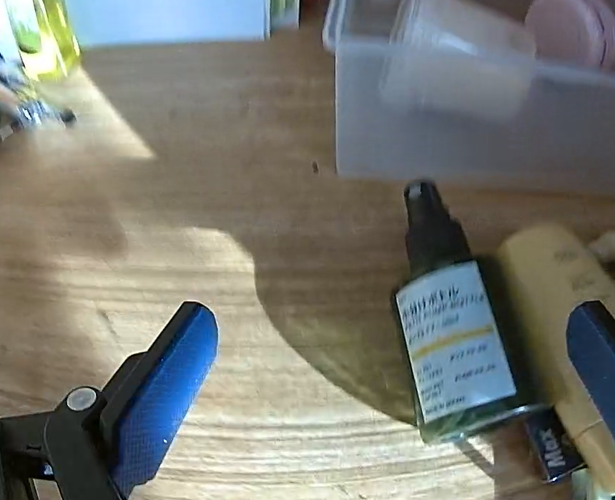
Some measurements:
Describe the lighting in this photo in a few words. Bright sunlight with strong shadows.
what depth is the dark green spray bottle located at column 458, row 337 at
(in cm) 11.5 centimeters.
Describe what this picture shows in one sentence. A gripper with blue-padded fingers is above a wooden surface holding a dark green spray bottle with a white label, a tan tube-like container, and a translucent bin with a pink round item in it.
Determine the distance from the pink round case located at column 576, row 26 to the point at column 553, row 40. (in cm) 1.9 centimeters.
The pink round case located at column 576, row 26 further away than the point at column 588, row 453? Yes.
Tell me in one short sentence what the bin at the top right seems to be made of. It seems to be made of translucent plastic.
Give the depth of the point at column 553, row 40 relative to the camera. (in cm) 21.0 centimeters.
